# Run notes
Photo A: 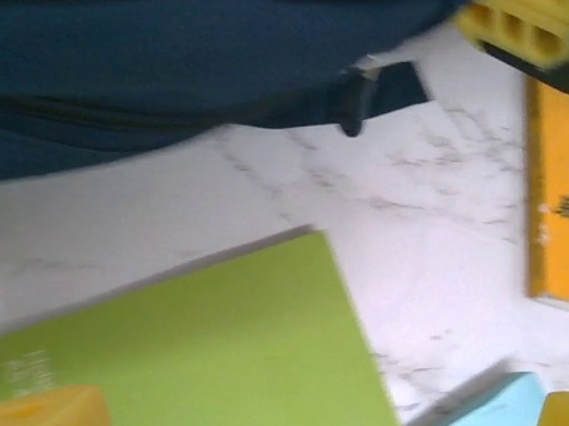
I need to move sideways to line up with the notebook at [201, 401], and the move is 4.7 cm left.
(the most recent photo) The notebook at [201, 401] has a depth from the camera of 19.6 cm.
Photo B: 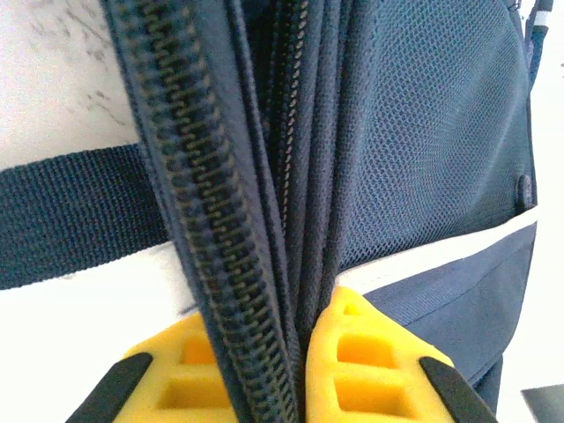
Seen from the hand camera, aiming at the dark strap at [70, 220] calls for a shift up.
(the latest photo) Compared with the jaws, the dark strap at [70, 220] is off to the left.
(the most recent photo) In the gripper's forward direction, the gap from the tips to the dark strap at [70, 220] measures 0.8 cm.
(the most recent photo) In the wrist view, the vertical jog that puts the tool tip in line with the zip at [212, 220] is 4.6 cm up.
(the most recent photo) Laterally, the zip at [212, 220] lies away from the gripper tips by 1.1 cm left.
